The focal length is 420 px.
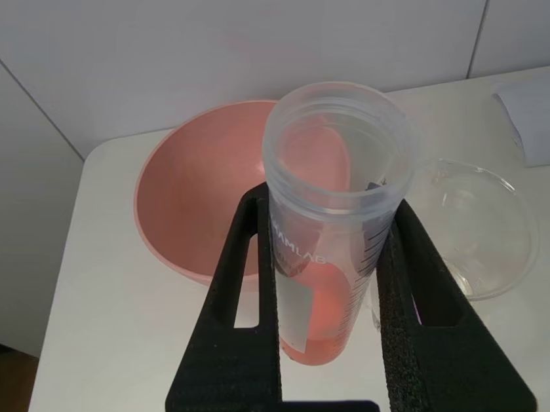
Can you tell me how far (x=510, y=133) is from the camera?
362 mm

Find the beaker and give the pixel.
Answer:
(478, 228)

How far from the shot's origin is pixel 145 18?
0.33m

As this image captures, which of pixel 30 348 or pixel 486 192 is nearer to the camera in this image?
pixel 486 192

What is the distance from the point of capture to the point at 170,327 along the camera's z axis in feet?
1.06

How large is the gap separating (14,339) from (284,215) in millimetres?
956

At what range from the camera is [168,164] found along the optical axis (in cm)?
32.4

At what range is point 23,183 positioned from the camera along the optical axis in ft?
1.55

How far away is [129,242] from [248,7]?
0.715ft

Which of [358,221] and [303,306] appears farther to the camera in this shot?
[303,306]

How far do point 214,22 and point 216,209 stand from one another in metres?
0.15

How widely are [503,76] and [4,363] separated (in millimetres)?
1311

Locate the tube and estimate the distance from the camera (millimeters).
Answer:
(331, 221), 95 millimeters

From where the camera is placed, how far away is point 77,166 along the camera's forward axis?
1.512ft

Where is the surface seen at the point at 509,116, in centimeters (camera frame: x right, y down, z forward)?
(20.7, -7.9, 36.7)

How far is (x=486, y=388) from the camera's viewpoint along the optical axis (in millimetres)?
65

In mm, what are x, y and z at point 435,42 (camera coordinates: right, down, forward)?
(144, -146, 374)

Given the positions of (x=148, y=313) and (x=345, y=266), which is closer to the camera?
(x=345, y=266)

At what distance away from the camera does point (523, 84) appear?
14.99 inches
